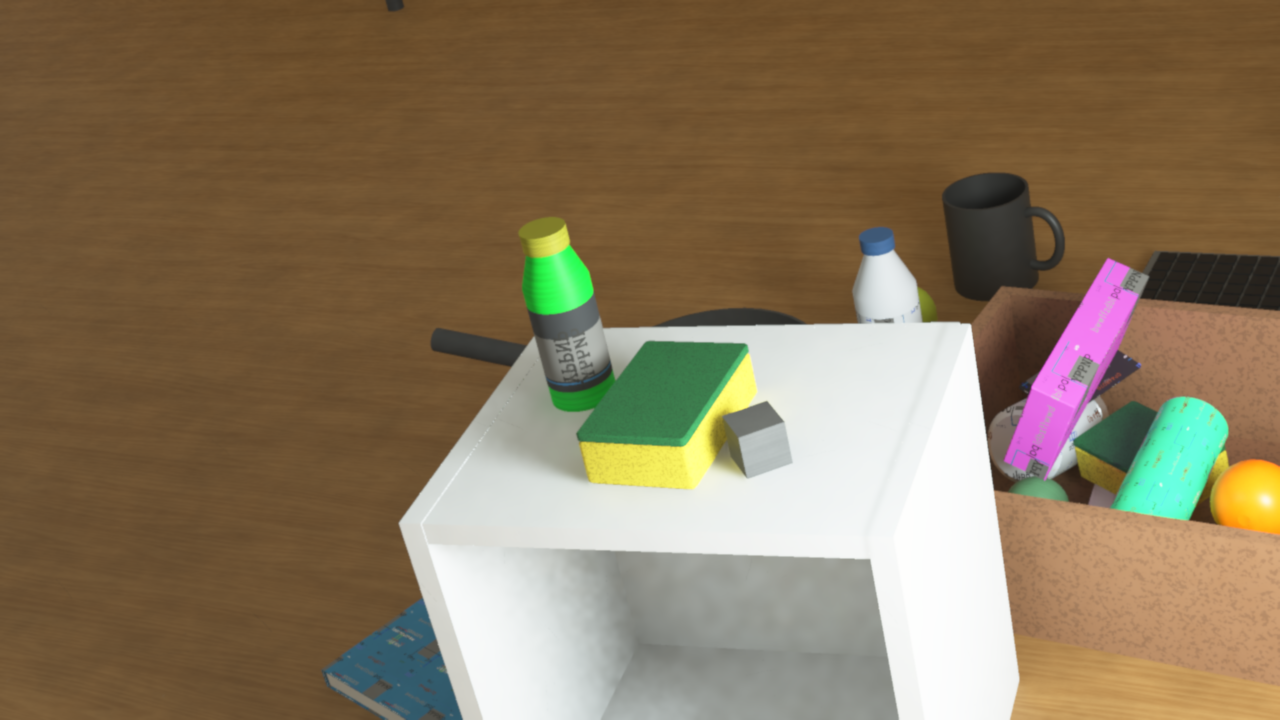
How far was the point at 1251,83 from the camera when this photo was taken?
2.133 meters

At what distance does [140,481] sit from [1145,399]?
0.980 m

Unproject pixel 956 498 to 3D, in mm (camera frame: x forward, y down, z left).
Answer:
(1148, 86, -197)

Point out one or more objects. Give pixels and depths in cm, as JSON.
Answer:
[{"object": "block", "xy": [757, 439], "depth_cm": 107.6}, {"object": "can", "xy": [1174, 460], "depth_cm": 133.9}]

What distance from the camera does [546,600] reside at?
1.280 m

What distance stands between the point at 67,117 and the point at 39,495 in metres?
1.238

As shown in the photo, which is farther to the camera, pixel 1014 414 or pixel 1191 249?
pixel 1191 249

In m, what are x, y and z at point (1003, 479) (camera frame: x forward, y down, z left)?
(1.544, 0.100, -0.304)

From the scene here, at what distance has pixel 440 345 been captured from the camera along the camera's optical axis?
66.10 inches

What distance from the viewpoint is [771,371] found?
3.904 feet

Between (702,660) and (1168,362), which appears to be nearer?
(702,660)

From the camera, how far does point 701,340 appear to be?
4.086ft

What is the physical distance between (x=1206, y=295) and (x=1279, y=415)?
0.777ft

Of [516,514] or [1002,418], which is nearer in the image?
[516,514]

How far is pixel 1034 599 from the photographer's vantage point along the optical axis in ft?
4.417

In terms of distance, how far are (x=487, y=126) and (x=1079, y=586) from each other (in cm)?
140.2

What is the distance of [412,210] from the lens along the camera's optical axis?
2323 mm

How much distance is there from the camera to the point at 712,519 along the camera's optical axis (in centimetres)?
105.7
